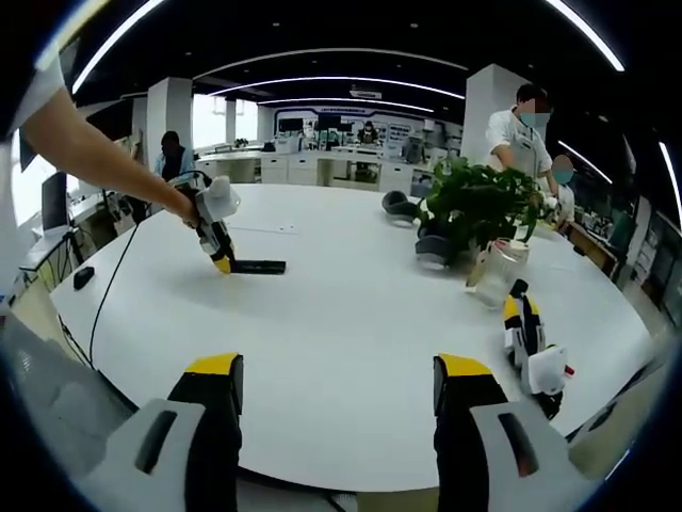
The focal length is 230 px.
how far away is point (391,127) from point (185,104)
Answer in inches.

It comes to 145.3 inches.

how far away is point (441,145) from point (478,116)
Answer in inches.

It comes to 91.7 inches.

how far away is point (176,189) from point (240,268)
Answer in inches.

It comes to 8.6 inches.

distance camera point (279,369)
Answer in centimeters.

I'd estimate 27.4 centimeters.

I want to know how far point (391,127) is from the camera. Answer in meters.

Somewhere near 3.658 meters.

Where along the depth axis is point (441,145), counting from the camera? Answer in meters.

Point (441,145) sits about 3.675 meters away.

